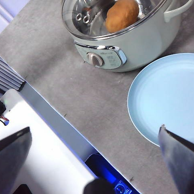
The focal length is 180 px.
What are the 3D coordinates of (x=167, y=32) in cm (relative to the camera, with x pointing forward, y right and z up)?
(36.1, 13.8, 12.8)

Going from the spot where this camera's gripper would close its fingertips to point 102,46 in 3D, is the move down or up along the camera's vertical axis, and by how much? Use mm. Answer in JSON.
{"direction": "up", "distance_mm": 122}

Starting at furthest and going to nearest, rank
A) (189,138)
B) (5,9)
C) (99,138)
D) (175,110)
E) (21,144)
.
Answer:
(5,9), (99,138), (175,110), (189,138), (21,144)

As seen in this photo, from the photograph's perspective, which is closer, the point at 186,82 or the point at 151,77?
the point at 186,82

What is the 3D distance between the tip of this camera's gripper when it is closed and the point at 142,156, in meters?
0.25

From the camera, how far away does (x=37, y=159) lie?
43.8 cm

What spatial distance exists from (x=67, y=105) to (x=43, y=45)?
26.5 cm

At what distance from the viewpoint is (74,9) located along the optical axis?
0.43m

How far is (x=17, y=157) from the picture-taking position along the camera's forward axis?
0.356ft

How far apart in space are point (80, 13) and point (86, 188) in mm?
429

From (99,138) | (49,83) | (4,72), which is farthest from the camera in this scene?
(4,72)

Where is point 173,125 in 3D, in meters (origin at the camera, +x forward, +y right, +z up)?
(0.347, 0.144, -0.053)

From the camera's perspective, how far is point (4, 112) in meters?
0.55

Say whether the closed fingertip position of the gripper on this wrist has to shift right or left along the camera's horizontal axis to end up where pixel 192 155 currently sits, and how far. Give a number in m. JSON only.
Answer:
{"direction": "right", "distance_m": 0.050}

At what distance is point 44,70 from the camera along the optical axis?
1.853 ft

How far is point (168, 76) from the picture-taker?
0.39 metres

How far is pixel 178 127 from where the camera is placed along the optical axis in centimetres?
34.1

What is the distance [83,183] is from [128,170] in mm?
99

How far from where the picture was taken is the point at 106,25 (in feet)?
1.31

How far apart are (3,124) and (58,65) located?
23.5 centimetres

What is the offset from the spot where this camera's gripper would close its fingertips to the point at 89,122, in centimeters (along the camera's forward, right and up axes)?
(29.3, -1.6, -3.5)

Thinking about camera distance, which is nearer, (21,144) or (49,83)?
(21,144)

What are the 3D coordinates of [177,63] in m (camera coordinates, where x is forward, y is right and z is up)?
(0.388, 0.170, 0.071)

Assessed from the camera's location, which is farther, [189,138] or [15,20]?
[15,20]

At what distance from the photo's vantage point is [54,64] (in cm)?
55.7

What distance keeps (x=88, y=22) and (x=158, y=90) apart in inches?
9.82

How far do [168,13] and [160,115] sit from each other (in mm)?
188
